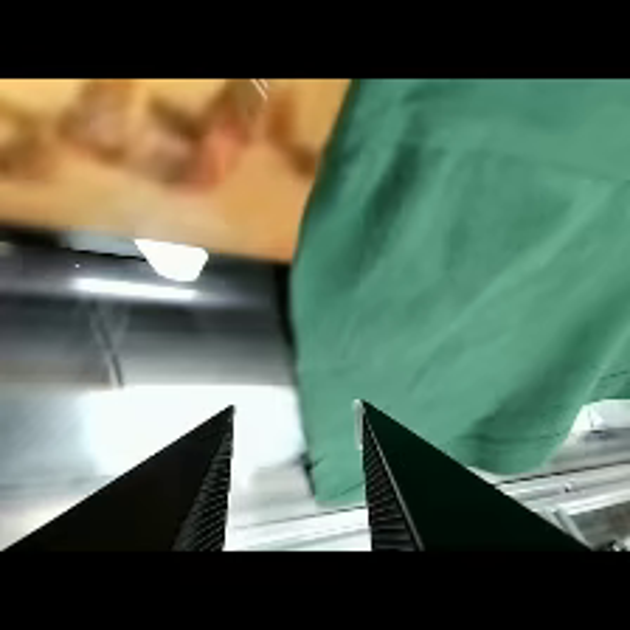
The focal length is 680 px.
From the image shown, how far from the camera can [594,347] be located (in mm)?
259

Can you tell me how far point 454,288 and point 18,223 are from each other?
0.408 feet

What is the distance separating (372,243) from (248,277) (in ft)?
0.110

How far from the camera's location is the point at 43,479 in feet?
0.672

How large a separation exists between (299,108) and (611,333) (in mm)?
173

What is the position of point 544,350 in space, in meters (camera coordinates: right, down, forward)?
(0.096, 0.009, 0.259)

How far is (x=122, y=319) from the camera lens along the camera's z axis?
0.166m

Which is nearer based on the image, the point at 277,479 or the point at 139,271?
the point at 139,271

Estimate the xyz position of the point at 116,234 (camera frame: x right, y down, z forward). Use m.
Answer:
(-0.038, -0.020, 0.146)

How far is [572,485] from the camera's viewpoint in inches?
16.64

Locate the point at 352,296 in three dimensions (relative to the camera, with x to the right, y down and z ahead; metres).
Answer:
(0.017, -0.008, 0.190)

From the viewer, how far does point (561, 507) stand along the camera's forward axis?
428 mm

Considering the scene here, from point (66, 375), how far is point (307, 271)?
68 mm

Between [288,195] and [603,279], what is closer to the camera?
[288,195]

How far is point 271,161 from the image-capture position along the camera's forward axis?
0.146 m

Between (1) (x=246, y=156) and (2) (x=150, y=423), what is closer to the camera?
(1) (x=246, y=156)

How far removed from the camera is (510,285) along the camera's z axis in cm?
21.4

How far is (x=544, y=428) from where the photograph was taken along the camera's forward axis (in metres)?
0.291

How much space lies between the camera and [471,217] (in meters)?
0.183

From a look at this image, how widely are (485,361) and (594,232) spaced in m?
0.062

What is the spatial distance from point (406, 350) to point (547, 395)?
91mm
